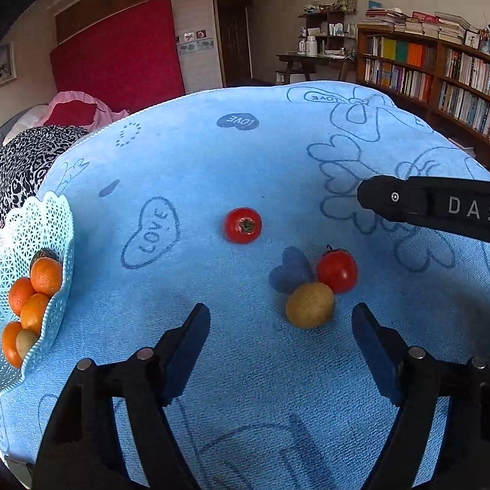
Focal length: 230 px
Would the yellow-brown fruit go between two walls 0.6 inches apart?
Answer:
No.
What is the depth value of the red tomato, in inches?
Answer:
5.4 inches.
Let me know the depth of the yellow-brown fruit. Give it in inches.
Answer:
4.8 inches.
